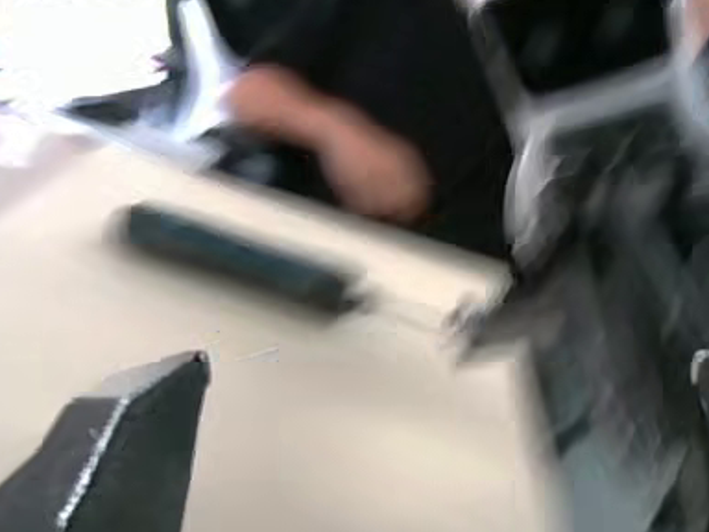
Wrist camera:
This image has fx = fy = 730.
### The spot at pixel x=67, y=440 to the spot at pixel x=575, y=61, how far (inches)? Number only.
6.2

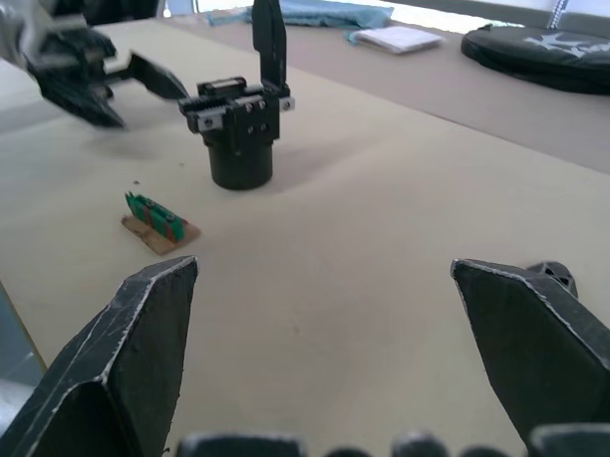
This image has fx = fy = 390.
### The spot at pixel x=593, y=95 to the spot at pixel x=319, y=18, how far (inches)? Number only.
18.6

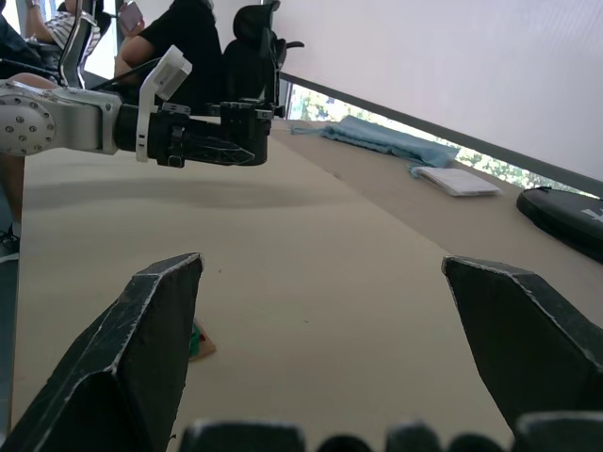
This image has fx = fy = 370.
### The spot at pixel x=578, y=173 to the spot at pixel x=520, y=124, how far (inches)? Number only.
6.9

